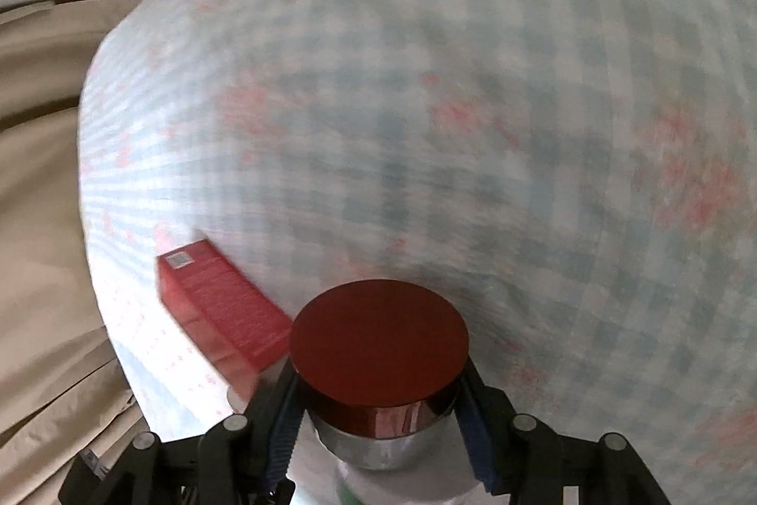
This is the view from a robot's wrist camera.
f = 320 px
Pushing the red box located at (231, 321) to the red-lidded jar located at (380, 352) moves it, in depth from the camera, closer
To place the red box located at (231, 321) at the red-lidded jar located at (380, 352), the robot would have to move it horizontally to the right in the image.
